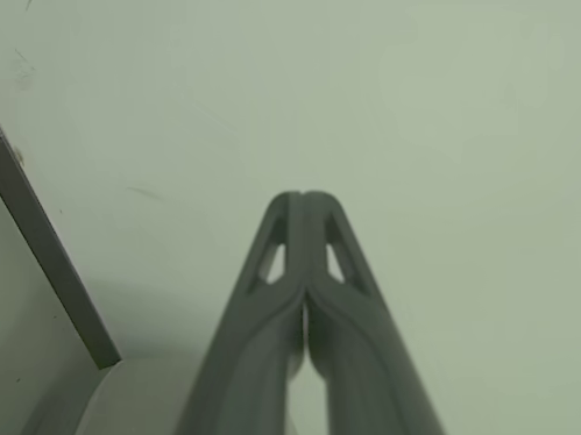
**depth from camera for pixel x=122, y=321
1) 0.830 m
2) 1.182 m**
1

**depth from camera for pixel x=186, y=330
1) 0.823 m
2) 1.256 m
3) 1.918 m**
1

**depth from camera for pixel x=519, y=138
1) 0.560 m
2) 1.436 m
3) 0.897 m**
1

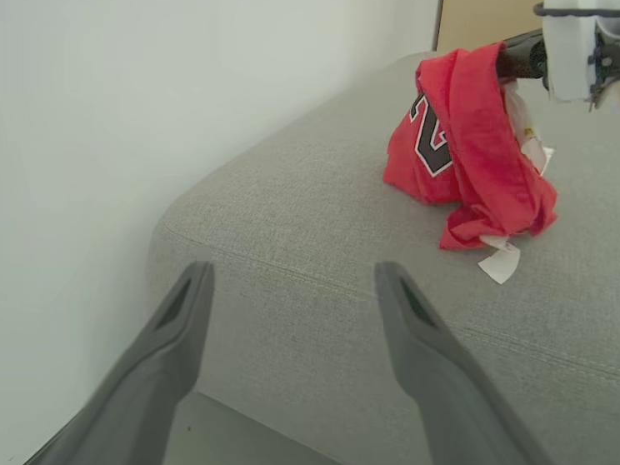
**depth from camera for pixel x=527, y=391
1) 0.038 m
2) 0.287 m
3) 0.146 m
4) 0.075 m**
2

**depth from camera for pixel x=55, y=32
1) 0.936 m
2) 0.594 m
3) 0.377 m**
3

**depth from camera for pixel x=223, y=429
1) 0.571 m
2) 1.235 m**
1

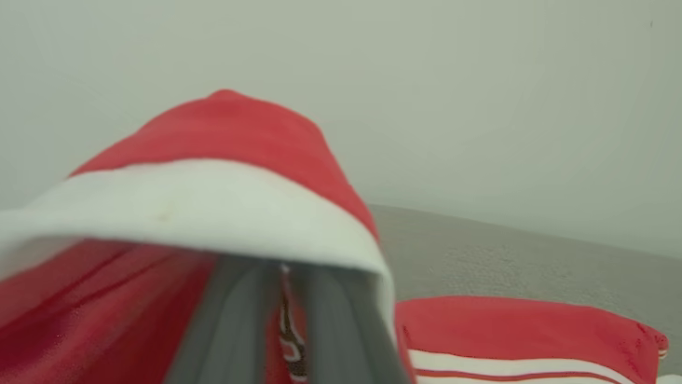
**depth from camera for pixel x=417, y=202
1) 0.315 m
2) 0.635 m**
2

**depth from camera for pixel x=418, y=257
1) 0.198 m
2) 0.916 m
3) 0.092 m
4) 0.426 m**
4

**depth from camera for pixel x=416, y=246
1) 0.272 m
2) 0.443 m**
2

